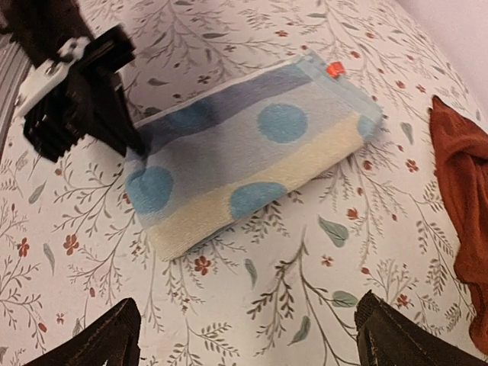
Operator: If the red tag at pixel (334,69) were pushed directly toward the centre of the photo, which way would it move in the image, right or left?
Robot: left
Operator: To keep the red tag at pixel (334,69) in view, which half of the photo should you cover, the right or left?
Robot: left
